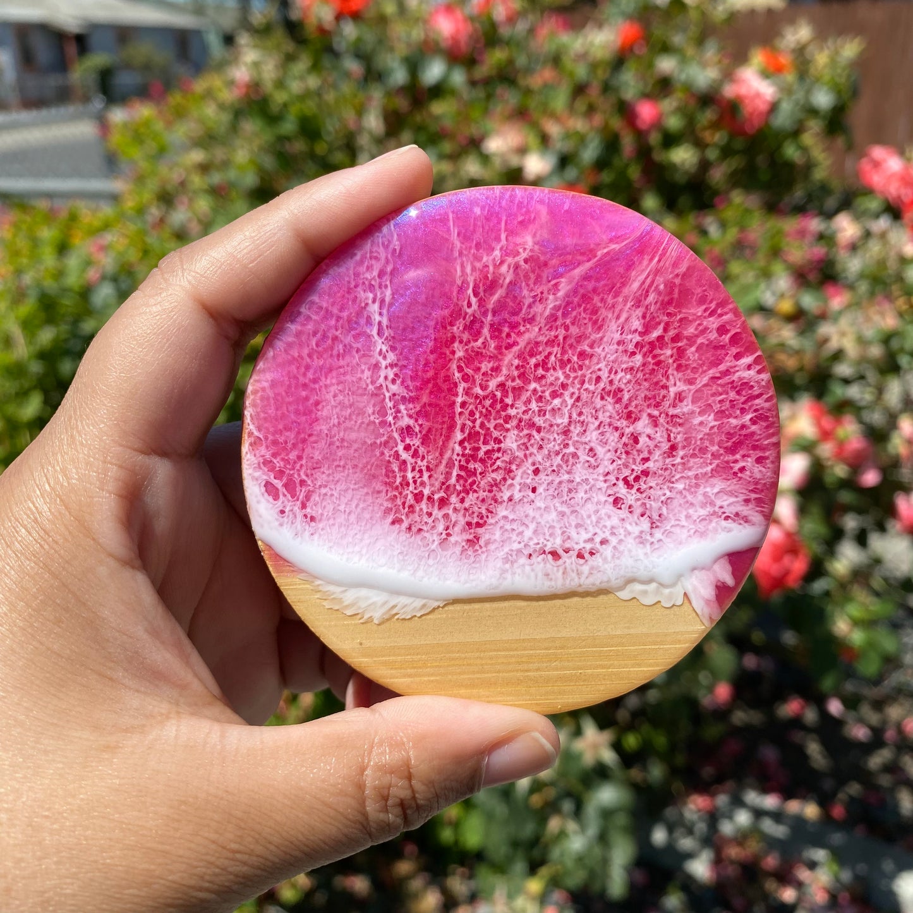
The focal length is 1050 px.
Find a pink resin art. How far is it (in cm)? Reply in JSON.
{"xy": [513, 414], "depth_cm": 19.7}
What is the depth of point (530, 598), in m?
0.199
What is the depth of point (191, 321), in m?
0.209
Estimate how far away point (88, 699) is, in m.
0.182
